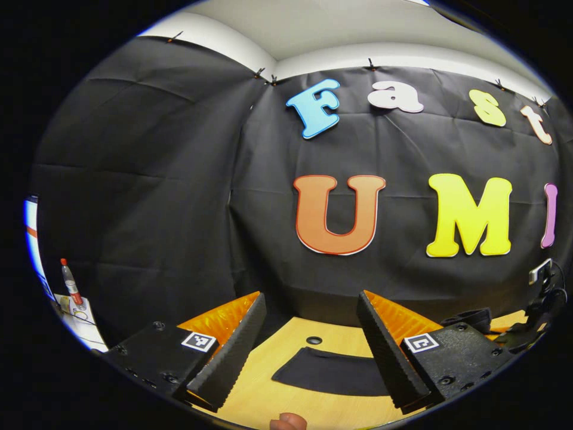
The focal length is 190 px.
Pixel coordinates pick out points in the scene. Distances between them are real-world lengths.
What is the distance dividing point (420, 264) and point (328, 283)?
0.33 m

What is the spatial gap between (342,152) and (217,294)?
2.605ft

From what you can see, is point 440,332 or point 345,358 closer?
point 440,332

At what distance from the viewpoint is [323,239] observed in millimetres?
642

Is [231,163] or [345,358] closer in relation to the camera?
[345,358]

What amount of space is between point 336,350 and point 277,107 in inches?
45.53

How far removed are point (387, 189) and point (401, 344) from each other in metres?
0.60

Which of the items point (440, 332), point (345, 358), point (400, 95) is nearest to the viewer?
point (440, 332)

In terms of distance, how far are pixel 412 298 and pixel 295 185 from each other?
25.18 inches

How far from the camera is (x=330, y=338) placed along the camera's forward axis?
0.51 metres

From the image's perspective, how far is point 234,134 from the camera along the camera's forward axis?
0.74 meters

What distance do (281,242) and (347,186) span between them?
0.33m

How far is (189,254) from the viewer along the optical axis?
0.59m

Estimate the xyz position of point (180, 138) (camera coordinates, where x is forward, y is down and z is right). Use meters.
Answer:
(0.536, -0.295, -0.383)

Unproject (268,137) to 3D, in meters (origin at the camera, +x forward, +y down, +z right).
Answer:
(0.757, -0.381, -0.088)

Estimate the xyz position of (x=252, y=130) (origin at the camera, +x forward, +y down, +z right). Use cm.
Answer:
(76.6, -42.7, -16.5)

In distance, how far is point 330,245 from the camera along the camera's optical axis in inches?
24.79

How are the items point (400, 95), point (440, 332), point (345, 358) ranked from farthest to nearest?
point (400, 95), point (345, 358), point (440, 332)

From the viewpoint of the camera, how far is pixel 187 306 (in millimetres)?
554

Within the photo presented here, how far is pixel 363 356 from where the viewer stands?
381 mm

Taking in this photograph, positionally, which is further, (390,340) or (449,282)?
(449,282)

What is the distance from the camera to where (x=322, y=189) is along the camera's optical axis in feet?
2.15

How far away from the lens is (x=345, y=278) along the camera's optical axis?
1.948 ft
